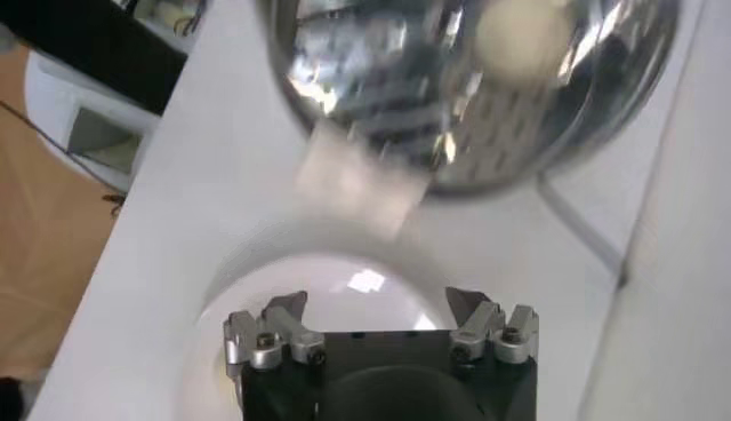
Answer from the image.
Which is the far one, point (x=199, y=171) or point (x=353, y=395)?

Point (x=199, y=171)

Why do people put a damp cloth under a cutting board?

It keeps the board from sliding around while you chop.

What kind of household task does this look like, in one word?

Cooking

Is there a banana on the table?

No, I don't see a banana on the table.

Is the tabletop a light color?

Yes, the tabletop is white or very light grey.

